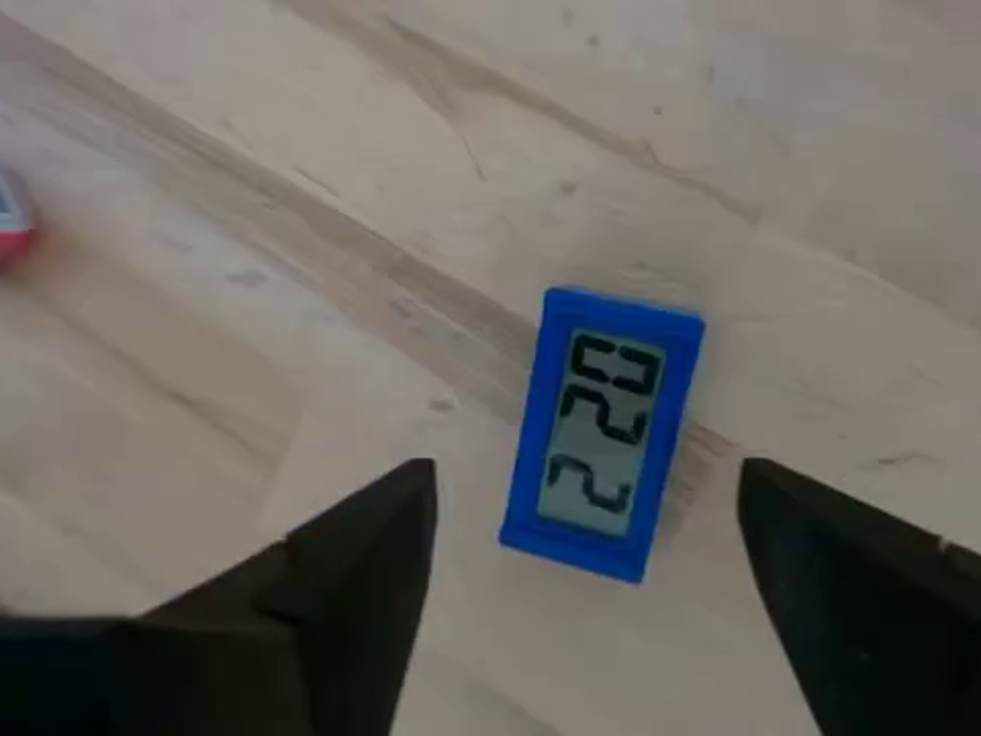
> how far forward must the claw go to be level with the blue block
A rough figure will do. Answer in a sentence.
The fingertips would draw level with the blue block after a forward move of 4 centimeters.
